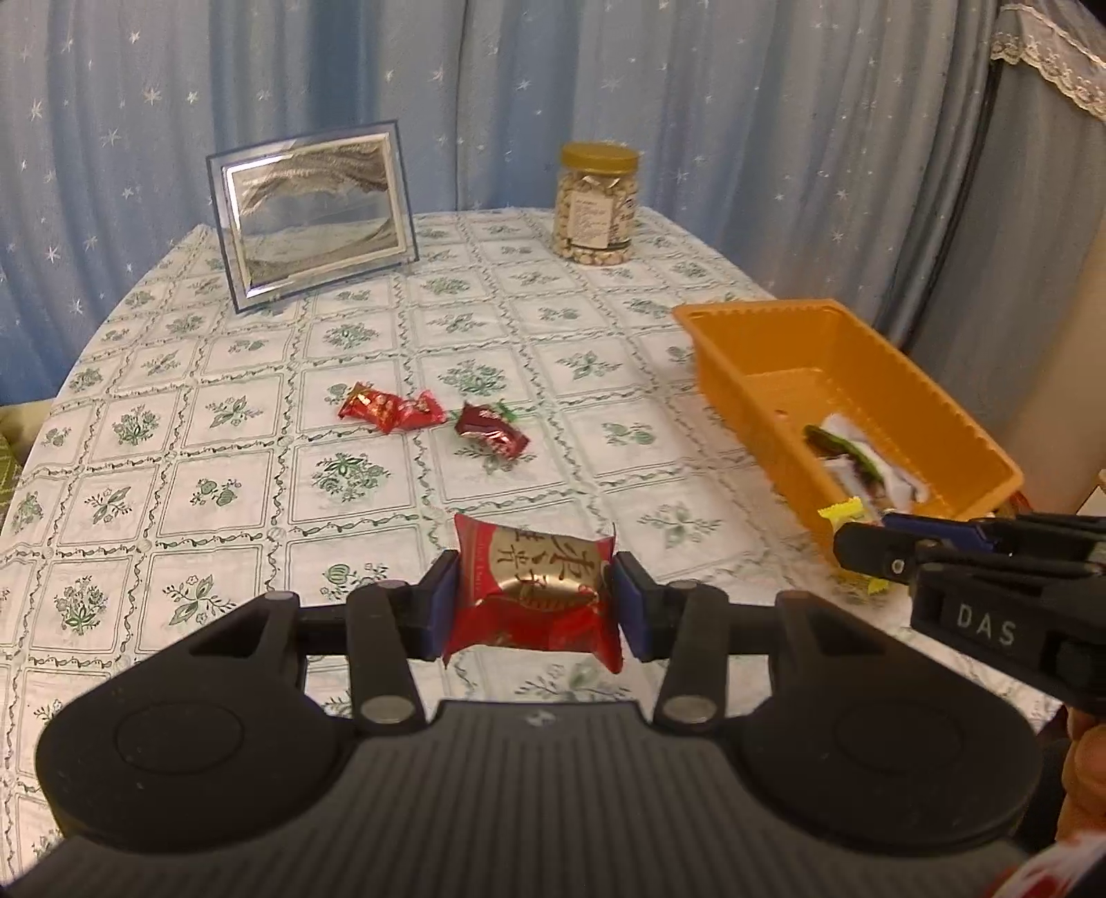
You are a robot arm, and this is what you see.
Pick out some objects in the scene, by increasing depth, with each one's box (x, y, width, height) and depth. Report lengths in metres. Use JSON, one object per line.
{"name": "orange plastic basket", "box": [674, 300, 348, 261], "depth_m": 0.453}
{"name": "picture frame", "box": [207, 120, 212, 193], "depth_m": 0.463}
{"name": "plastic jar with yellow lid", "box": [553, 142, 86, 123], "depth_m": 0.553}

